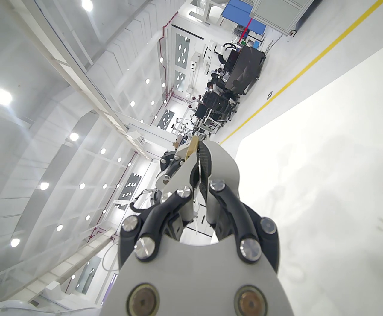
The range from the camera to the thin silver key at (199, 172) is 11.5 centimetres.
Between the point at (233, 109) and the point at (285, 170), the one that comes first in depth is the point at (285, 170).
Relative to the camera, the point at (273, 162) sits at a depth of 40.0 centimetres.
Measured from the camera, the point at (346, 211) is 18.3 centimetres away.
